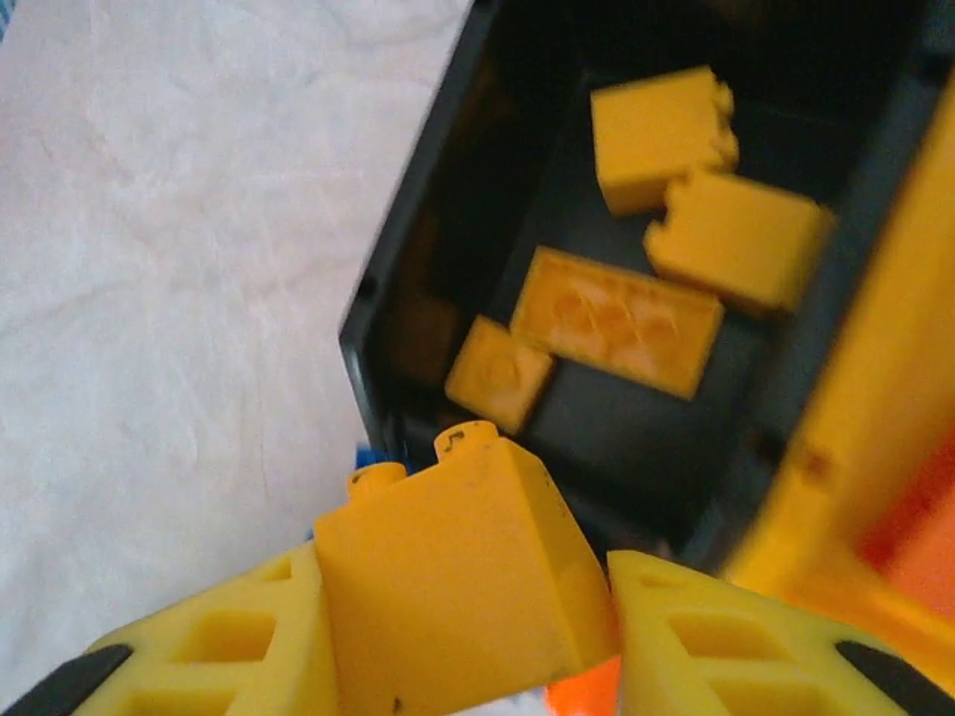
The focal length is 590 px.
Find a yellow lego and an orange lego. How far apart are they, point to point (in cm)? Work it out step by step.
Yellow lego: pixel (661, 127), depth ≈ 18.8 cm
Orange lego: pixel (499, 373), depth ≈ 21.9 cm
Difference across the image ≈ 9.5 cm
Depth difference = 21.9 − 18.8 = 3.1 cm
Distance = √(difference across the image² + depth difference²) = √(9.5² + 3.1²) = 10.0 cm
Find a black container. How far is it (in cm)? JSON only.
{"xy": [837, 81], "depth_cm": 17.8}
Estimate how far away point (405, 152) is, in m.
0.262
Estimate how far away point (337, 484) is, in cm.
25.8
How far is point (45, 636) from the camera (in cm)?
31.4
